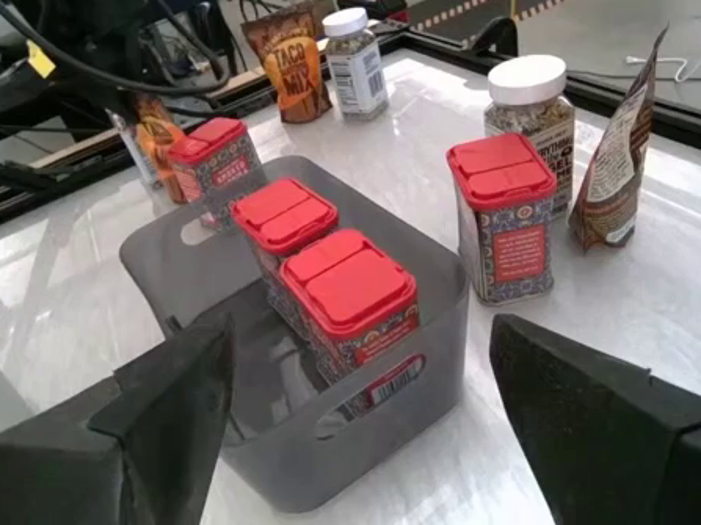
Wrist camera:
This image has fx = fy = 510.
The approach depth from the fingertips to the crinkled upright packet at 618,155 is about 20.4 cm.
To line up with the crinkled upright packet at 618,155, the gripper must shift right.
